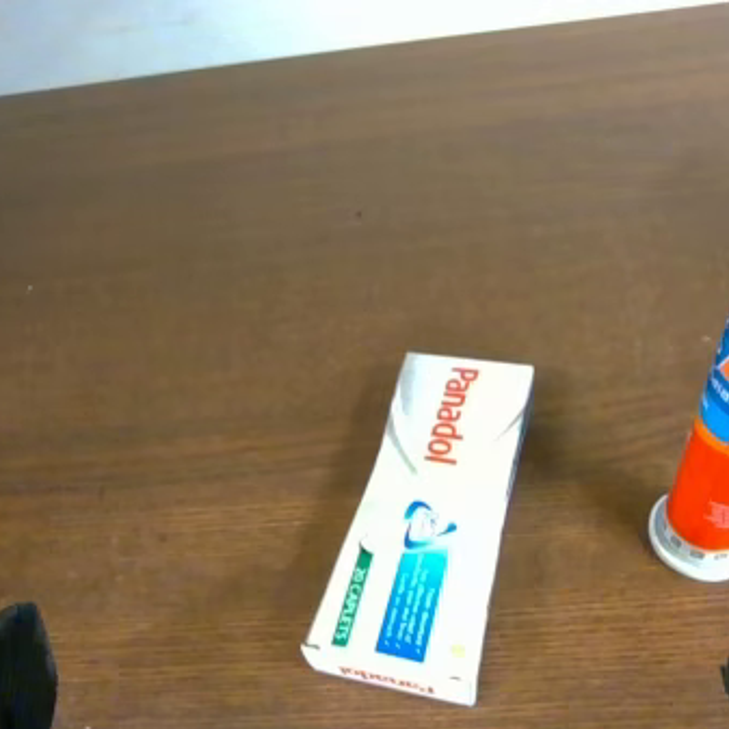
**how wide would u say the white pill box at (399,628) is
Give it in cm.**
Somewhere near 4.6 cm.

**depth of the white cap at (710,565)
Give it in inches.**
8.9 in.

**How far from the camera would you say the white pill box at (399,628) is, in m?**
The depth is 0.203 m.

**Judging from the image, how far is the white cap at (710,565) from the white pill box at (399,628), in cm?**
Roughly 10.4 cm in a straight line.

